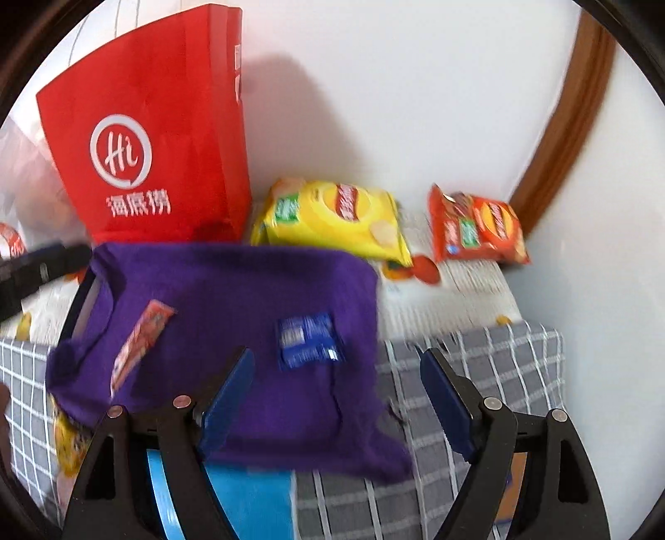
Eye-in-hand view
Relative to the pink bar, is steering to the left a move toward or away from it?
=> toward
Moving a pointer leftward across the image, is the orange-red packet near 478,229 reached after the pink bar?
=> no
If a robot planned a grasp for the orange-red packet near 478,229 assuming it was the size of the small blue packet near 310,341, would it underestimate or overestimate the object's width?
=> underestimate
The orange-red packet near 478,229 is smaller than the small blue packet near 310,341 in real life: false or true?
=> false
If a gradient fades the image to black at its bottom edge, which of the orange-red packet near 478,229 or the pink bar would be dimmed more?
=> the pink bar
With the camera looking straight north, which compass direction, west or east, leads from the orange-red packet near 478,229 toward the small blue packet near 310,341?
=> west
